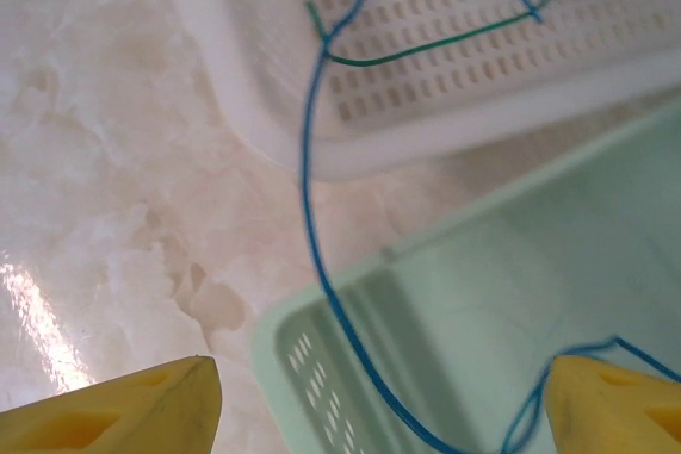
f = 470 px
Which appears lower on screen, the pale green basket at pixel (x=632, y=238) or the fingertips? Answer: the fingertips
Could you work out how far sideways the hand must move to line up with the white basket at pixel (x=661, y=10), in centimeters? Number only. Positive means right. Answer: 16.9
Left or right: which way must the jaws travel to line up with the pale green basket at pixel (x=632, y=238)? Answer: right
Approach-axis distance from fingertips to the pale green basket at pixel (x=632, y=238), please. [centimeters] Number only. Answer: 15.9
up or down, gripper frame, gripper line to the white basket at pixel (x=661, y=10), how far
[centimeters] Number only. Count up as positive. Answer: 5.5
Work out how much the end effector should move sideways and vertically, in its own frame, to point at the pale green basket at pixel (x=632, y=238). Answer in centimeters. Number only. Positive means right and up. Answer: 14.2, -6.1
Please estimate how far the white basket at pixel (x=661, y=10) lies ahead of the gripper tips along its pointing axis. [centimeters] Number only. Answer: 23.3
